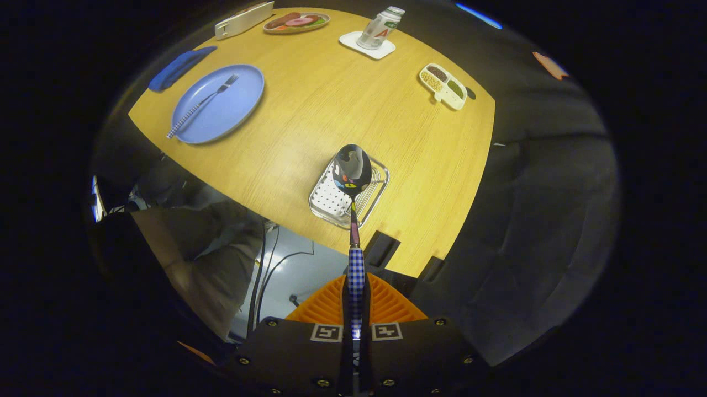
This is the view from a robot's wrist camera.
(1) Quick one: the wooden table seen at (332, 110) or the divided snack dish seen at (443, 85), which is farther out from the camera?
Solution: The divided snack dish is deeper.
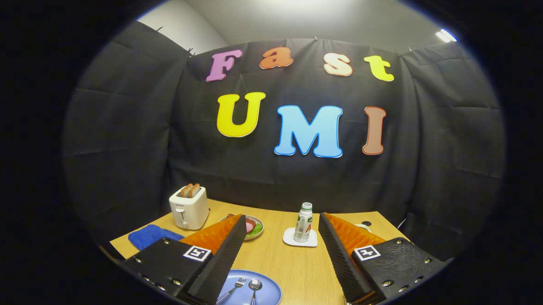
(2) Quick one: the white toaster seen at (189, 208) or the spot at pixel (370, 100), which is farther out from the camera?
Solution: The spot at pixel (370, 100) is deeper.
